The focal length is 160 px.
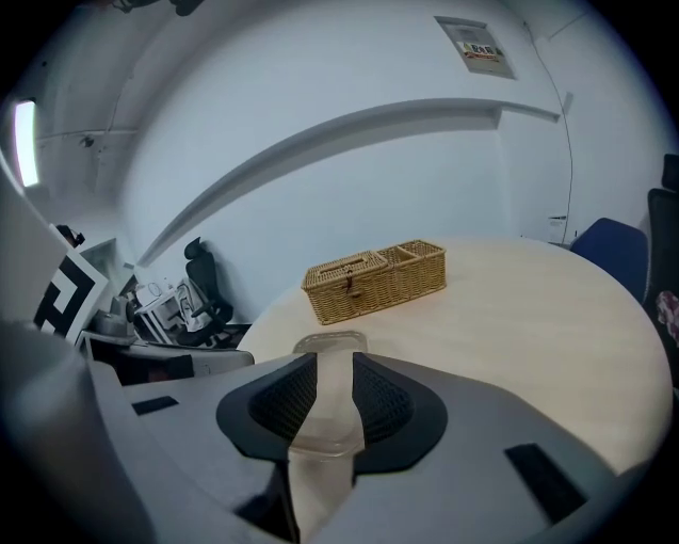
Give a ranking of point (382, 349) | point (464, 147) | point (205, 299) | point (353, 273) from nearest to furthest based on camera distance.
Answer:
point (382, 349)
point (353, 273)
point (464, 147)
point (205, 299)

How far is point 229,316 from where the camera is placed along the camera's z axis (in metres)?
1.334

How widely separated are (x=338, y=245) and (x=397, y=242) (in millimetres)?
391

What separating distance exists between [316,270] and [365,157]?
0.850 m

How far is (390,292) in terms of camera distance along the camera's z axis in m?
0.309

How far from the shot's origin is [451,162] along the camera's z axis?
0.750 metres

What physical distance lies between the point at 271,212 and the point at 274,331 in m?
0.972

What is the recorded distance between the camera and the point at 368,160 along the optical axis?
0.845m

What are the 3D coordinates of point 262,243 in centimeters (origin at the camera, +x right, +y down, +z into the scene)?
(-60.2, -22.2, 118.0)

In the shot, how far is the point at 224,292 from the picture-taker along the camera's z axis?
148.8cm

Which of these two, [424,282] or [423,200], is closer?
[424,282]

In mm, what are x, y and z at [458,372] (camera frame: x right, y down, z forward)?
(152, 128, 157)

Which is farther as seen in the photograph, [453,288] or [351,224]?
[351,224]

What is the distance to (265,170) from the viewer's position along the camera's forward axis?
0.954 meters

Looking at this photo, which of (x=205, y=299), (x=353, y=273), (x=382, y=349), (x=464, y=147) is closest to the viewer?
(x=382, y=349)

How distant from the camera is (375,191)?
35.88 inches

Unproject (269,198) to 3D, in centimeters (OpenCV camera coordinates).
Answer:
(-50.0, -52.1, 103.4)

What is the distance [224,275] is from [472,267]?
71.67 inches

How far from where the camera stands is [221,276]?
4.621 feet

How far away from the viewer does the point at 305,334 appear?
324 mm

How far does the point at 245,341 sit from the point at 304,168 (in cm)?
102.2

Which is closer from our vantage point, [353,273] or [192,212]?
[353,273]

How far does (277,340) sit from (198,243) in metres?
1.489
